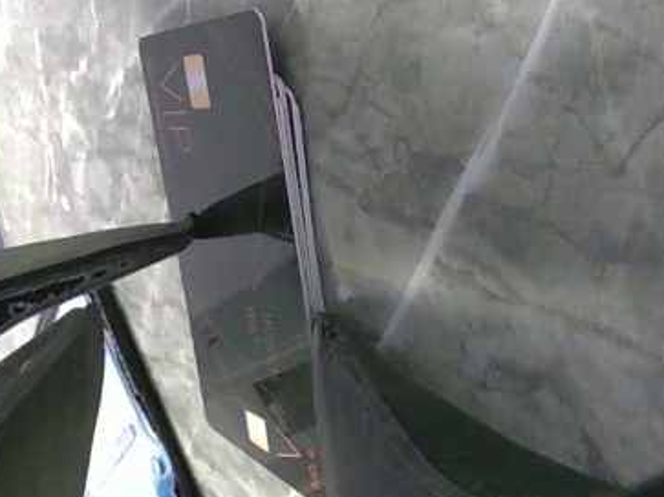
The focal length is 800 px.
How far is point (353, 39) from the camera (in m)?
0.126
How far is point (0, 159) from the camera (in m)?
0.355
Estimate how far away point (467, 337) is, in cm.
12.1
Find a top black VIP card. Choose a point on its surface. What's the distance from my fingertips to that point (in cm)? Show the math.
Where the fingertips would meet: at (206, 328), depth: about 14.9 cm
Top black VIP card: at (203, 59), depth: about 16.4 cm
Ahead = object depth - fingertip depth = 16.4 - 14.9 = 1.5 cm
Right of the fingertips: about -0.1 cm
Down from the fingertips: about -5.4 cm
Distance = sqrt(ahead^2 + right^2 + down^2) = sqrt(1.5^2 + (-0.1)^2 + (-5.4)^2) = 5.6 cm
